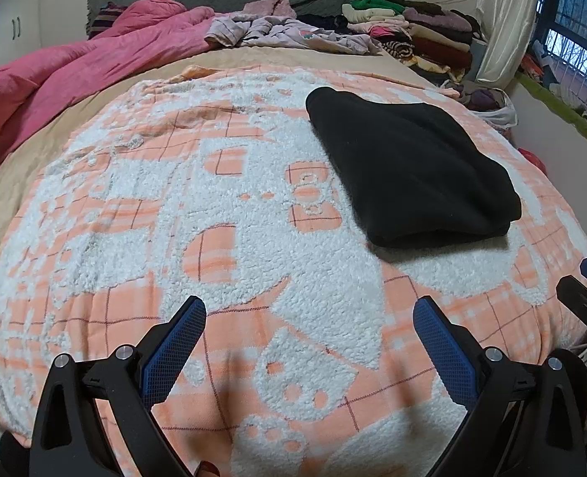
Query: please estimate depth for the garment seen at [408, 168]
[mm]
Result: It's about 195 mm away.
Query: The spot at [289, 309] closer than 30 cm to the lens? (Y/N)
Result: Y.
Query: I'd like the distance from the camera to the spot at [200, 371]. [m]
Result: 0.137 m or so.
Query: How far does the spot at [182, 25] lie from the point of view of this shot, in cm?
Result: I'd say 68.8 cm.
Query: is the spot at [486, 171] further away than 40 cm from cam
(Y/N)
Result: N.
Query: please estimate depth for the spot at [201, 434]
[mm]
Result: Somewhere near 113 mm.
